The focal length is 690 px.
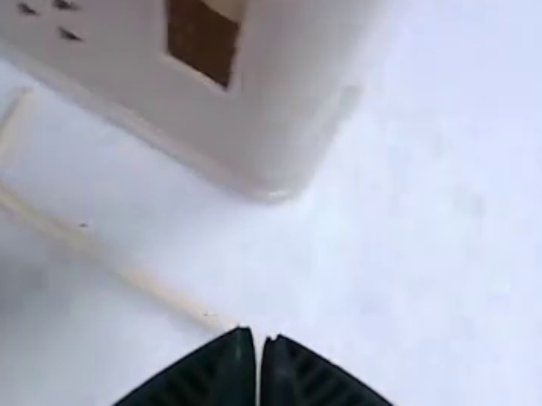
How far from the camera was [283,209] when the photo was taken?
0.792ft

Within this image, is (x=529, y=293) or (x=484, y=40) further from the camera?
(x=484, y=40)

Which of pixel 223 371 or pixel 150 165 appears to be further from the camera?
pixel 150 165

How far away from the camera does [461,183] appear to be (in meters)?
0.250

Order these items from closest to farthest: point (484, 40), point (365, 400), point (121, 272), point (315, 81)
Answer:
point (365, 400), point (315, 81), point (121, 272), point (484, 40)

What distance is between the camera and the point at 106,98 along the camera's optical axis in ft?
0.795

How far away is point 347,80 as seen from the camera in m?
0.192

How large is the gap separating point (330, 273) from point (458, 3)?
125 millimetres

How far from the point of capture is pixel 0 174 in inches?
9.35

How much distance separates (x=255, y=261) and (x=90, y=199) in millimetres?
59

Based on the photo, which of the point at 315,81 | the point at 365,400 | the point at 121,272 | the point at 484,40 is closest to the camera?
the point at 365,400

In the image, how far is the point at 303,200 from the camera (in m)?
0.243

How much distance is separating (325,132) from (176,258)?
0.068 metres

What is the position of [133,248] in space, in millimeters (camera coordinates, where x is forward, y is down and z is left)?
(232, 15, 46)

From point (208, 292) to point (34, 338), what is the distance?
0.184ft

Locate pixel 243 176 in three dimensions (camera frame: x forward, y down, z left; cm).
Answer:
(23.6, -0.9, 0.9)

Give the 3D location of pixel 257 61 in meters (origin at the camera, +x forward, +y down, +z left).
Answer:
(0.171, -0.034, 0.003)

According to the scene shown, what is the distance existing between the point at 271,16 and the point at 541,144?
0.149 metres

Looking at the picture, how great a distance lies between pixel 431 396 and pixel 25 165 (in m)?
0.156

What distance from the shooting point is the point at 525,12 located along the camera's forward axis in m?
0.280

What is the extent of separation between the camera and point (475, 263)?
0.239 m

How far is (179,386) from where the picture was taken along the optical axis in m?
0.115

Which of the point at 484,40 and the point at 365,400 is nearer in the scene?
the point at 365,400
